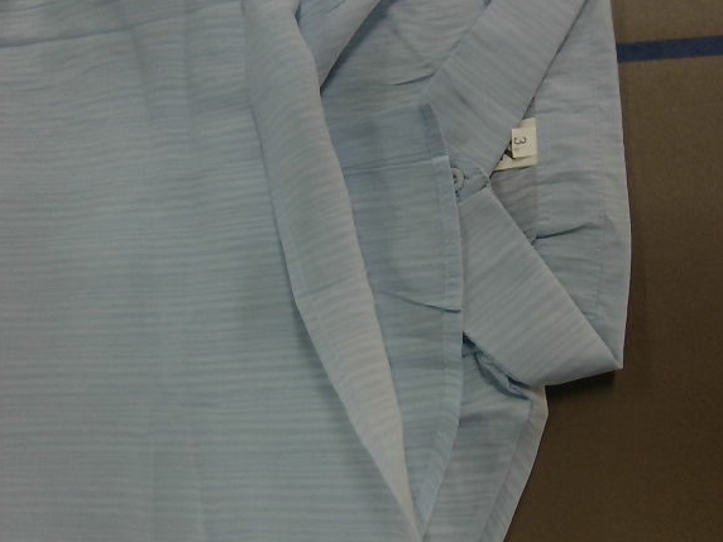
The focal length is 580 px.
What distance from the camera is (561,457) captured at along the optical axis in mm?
269

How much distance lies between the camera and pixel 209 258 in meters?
0.334

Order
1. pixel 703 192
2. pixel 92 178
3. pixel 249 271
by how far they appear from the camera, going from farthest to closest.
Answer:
pixel 92 178
pixel 249 271
pixel 703 192

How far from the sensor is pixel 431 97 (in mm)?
308

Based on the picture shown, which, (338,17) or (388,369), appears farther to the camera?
(338,17)

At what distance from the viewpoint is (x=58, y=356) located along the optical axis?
0.356 metres

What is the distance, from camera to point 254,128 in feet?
1.110

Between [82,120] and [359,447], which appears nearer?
[359,447]

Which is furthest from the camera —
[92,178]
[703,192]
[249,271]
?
[92,178]

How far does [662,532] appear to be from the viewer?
0.253 meters

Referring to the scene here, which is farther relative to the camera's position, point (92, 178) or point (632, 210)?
point (92, 178)

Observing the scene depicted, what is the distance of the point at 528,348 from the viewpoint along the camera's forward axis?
273 millimetres

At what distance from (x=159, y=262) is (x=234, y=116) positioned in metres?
0.095

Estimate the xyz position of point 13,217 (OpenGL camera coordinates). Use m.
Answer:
(-0.223, 0.034, -0.377)

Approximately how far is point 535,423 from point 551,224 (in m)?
0.095

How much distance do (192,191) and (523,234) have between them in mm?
189

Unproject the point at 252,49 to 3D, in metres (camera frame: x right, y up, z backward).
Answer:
(-0.065, 0.131, -0.347)

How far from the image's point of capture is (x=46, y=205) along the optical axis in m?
0.370

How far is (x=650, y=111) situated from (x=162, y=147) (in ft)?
0.884

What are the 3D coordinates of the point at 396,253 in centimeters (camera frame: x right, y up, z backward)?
(1.8, 0.9, -30.4)

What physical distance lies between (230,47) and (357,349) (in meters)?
0.198

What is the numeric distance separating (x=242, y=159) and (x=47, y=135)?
0.457 feet

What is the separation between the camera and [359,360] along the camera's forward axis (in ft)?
0.986
